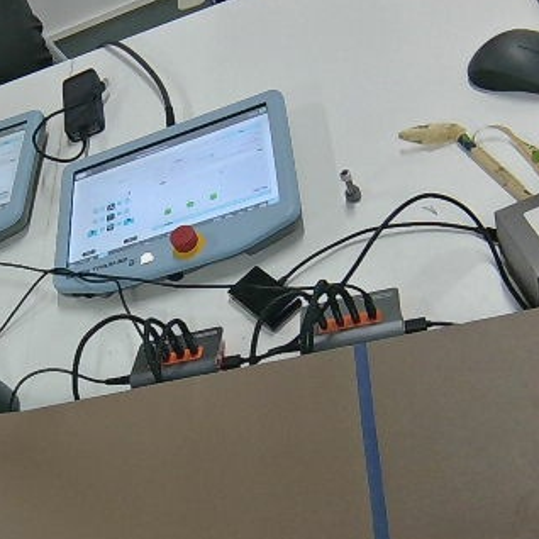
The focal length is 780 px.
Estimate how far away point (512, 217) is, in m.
0.656
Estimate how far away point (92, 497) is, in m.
0.637
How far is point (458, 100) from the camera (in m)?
0.842
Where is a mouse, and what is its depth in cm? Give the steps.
Position in the image: (529, 61)
Edge pixels: (521, 91), (525, 30)
Apparent size = √((525 − 521)² + (91 − 30)²) = 61 px
Physical size ≈ 6.5 cm
Distance = focal length × physical size ÷ apparent size = 780 × 6.5 ÷ 61 = 83.1 cm
